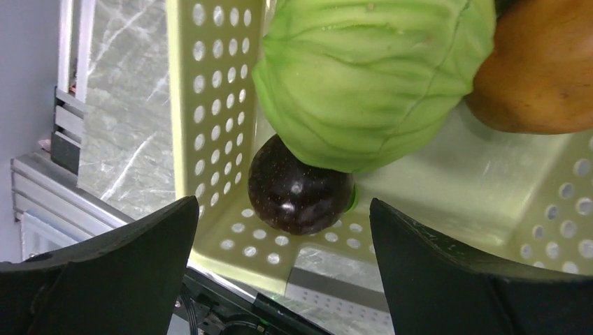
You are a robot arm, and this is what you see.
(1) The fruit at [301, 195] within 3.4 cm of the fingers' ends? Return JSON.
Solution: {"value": true}
